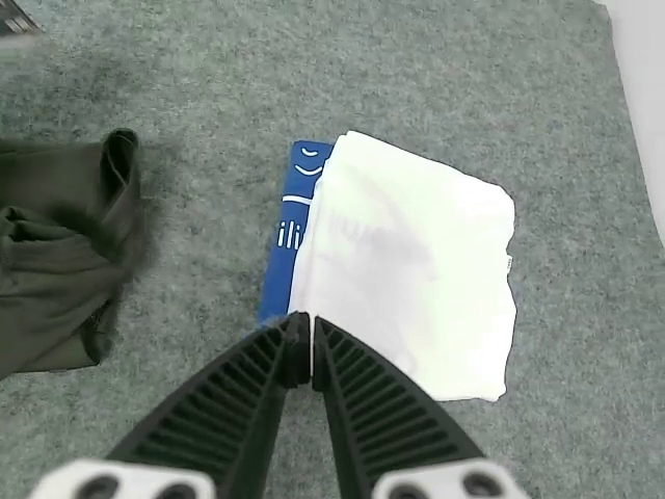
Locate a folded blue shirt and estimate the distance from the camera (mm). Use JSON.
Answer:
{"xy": [291, 218], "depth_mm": 328}

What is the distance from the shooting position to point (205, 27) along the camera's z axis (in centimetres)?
37.4

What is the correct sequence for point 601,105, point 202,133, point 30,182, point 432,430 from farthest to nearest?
point 601,105
point 202,133
point 30,182
point 432,430

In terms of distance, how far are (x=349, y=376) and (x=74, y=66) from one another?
33.5cm

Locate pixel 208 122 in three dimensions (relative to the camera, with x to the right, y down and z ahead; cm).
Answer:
(-10.1, -9.7, 35.4)

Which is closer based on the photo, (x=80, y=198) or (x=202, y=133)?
(x=80, y=198)

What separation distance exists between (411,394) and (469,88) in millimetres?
407

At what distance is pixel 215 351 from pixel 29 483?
0.405 ft

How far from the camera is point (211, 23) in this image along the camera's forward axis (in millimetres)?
376

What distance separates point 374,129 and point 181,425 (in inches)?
13.59

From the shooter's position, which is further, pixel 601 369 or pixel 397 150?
pixel 601 369

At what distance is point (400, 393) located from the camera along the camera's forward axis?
101 mm

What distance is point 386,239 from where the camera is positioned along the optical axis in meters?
0.31

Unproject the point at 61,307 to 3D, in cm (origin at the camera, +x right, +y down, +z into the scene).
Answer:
(-16.9, 3.4, 28.3)

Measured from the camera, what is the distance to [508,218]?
318 millimetres

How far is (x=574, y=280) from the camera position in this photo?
0.43 meters

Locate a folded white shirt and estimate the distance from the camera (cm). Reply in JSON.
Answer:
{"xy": [416, 269], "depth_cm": 30.7}

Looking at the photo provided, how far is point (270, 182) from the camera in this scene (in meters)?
0.36

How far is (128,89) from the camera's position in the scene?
34.0 centimetres
